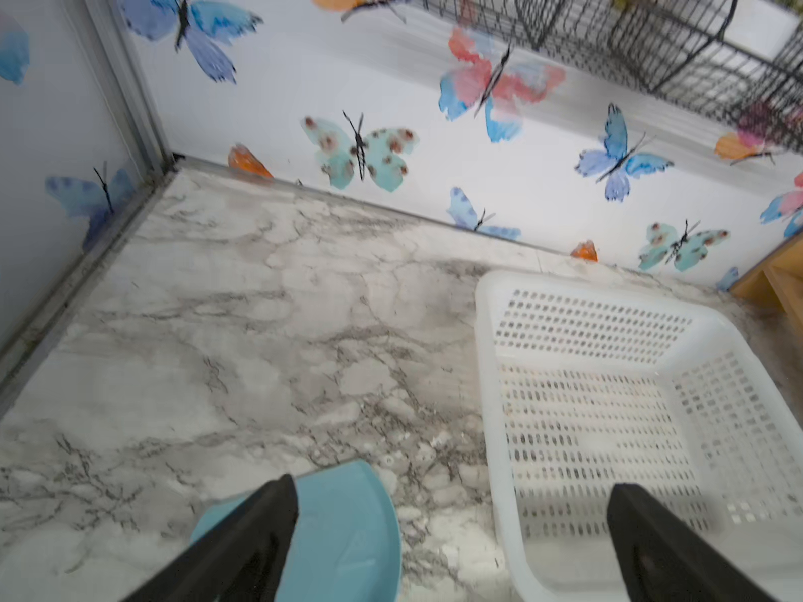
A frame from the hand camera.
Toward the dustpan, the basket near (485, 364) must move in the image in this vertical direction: down.
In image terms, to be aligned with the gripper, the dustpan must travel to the right.
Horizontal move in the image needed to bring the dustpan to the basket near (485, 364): right.
